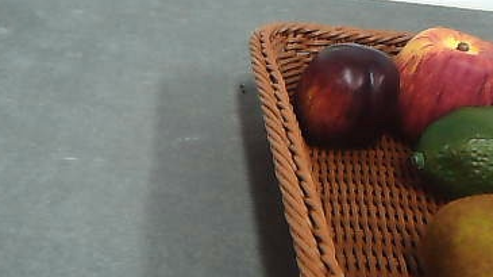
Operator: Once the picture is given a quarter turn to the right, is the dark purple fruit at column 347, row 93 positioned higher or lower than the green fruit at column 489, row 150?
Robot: higher
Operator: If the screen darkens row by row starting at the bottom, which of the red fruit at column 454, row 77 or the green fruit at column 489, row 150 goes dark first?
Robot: the green fruit
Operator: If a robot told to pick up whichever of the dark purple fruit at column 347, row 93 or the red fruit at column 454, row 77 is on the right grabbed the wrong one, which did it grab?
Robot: the dark purple fruit
